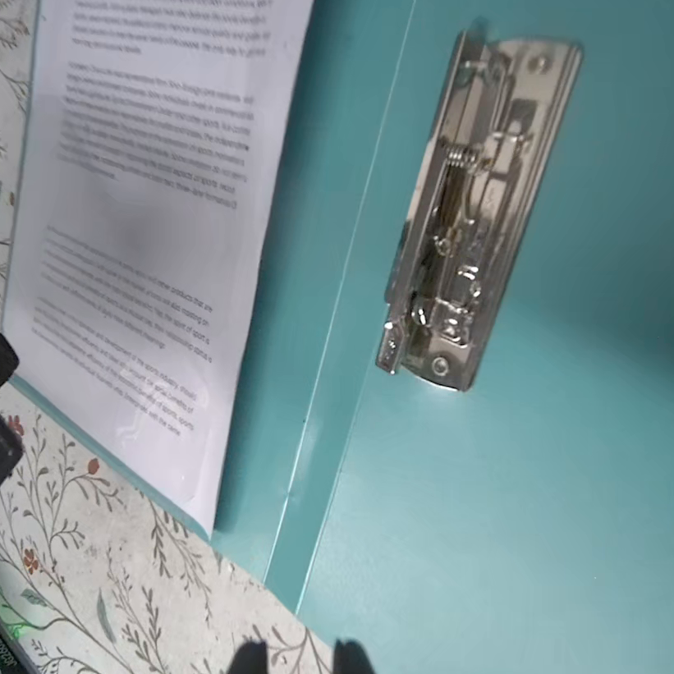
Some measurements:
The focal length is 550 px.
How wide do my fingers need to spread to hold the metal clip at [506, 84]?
about 3 cm

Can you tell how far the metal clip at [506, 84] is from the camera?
about 16 cm

